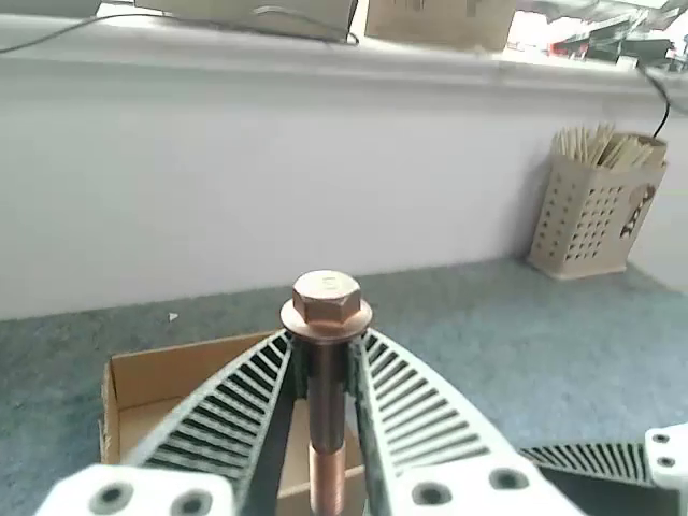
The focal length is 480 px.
> Pixel (68, 355) is how far from pixel (283, 253)?
A) 0.142 m
B) 0.232 m
B
> Figure out the depth difference between pixel (283, 253) and the closer bolt near (328, 311)
A) 0.110 m
B) 0.218 m
C) 0.435 m
C
> Give me the depth of pixel (294, 331).
A) 0.120 m
B) 0.190 m
C) 0.300 m
A
> Who's closer to the camera, pixel (396, 368) or pixel (568, 330)?
A) pixel (568, 330)
B) pixel (396, 368)
B
> How far from the camera would you say pixel (68, 355) is?
A) 0.434 m
B) 0.267 m
C) 1.145 m
D) 0.705 m
A
> Estimate how far from the lens pixel (426, 500) is.
A) 0.120 m
B) 0.075 m
C) 0.047 m
D) 0.192 m
B
